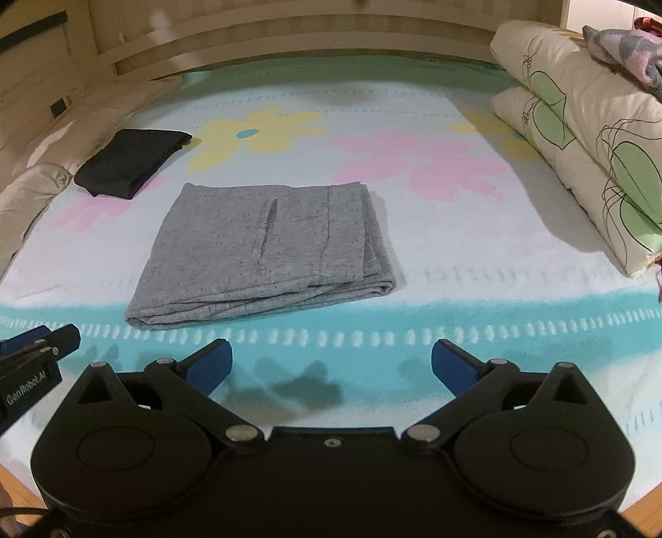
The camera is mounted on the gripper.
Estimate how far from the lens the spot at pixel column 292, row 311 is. I'd say 12.0 in.
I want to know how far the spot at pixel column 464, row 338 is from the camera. I'd say 11.3 in.
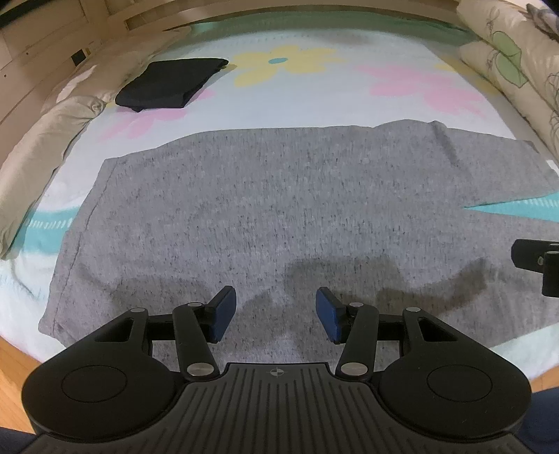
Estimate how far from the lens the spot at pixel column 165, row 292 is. I'd say 11.2 in.
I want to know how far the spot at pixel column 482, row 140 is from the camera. I'd say 14.3 in.
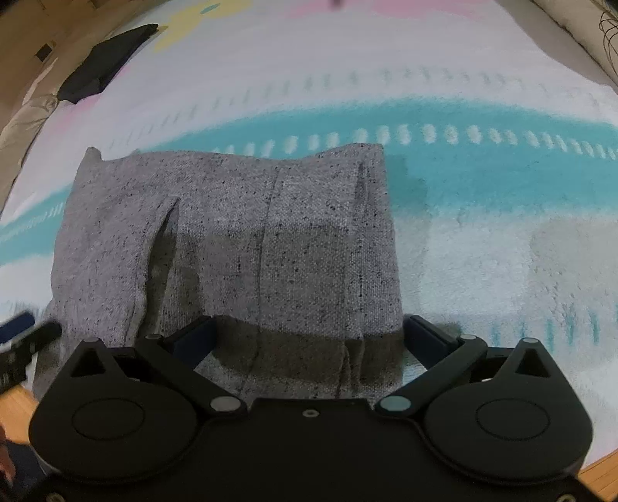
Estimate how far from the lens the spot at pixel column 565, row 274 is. I'd say 5.3 in.
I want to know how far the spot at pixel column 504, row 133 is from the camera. I'd say 6.7 in.
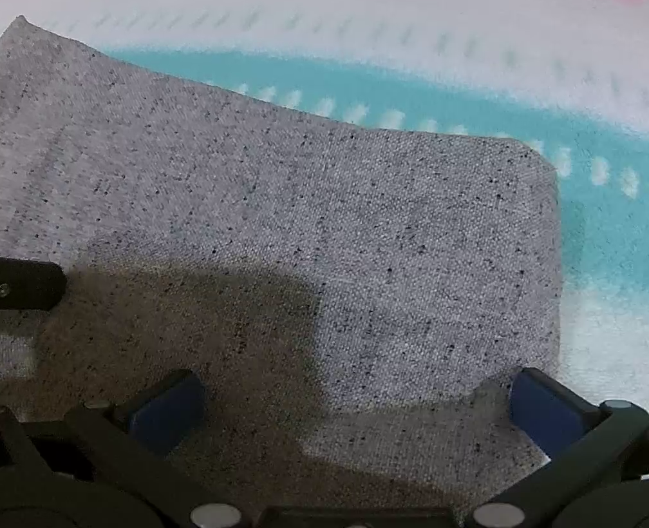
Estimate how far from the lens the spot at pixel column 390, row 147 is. I'd say 8.0 in.
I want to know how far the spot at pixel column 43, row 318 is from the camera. I'd say 7.1 in.
